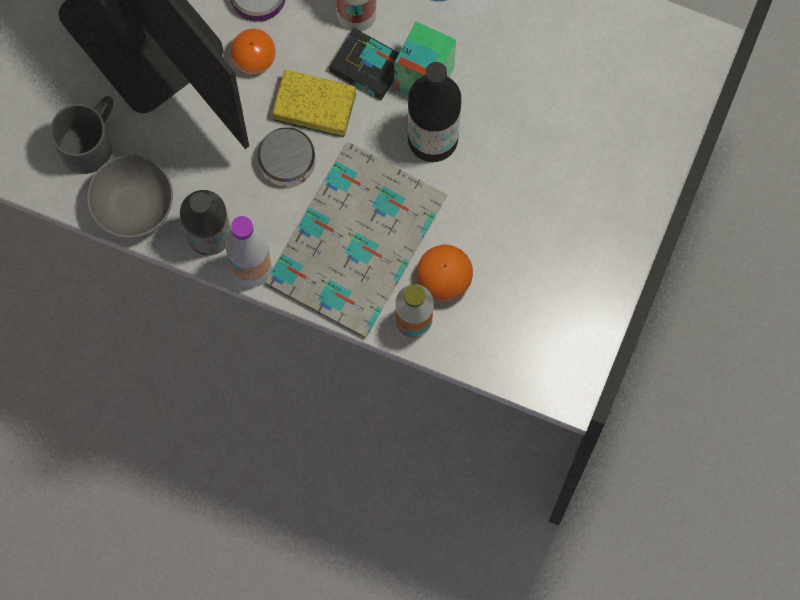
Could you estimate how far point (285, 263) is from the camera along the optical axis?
3.54 meters

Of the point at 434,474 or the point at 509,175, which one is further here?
the point at 434,474

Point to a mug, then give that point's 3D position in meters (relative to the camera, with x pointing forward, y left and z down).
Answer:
(82, 136), at (3.599, 0.475, -0.245)

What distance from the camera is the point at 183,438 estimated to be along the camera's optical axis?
4329 millimetres

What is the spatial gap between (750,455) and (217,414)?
0.96 metres

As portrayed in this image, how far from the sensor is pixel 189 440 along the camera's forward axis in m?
4.33

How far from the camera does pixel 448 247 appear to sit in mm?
3498

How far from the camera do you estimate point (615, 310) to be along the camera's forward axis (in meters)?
3.54

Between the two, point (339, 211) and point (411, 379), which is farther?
point (411, 379)

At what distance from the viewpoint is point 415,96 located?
3400 mm

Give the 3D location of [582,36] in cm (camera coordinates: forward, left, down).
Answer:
(364.2, -27.6, -39.9)

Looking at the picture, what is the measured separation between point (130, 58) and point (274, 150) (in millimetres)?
269

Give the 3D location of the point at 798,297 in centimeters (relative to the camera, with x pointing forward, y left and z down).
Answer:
(439.3, -72.8, -0.5)

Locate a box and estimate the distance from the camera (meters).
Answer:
(422, 53), 3.504 meters

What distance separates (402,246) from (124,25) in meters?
0.52

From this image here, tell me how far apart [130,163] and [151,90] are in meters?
0.12

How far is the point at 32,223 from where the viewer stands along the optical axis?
4424mm

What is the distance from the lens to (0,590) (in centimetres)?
426.4
